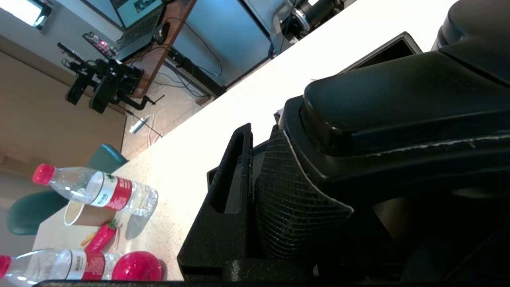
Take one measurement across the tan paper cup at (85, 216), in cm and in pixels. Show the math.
Actual span ≈ 9.8 cm
Edges: (65, 212), (109, 221)
Span in pixels = sqrt((109 - 65)^2 + (221 - 212)^2) = 45 px
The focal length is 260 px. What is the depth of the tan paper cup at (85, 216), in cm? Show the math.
Distance from the camera = focal length * actual span / span in pixels = 260 * 9.8 / 45 = 56.6 cm
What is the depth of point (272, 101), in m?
0.459
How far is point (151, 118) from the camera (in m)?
2.539
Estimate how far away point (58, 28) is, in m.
2.783
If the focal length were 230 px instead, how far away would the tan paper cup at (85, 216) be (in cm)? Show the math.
Distance from the camera = focal length * actual span / span in pixels = 230 * 9.8 / 45 = 50.1 cm
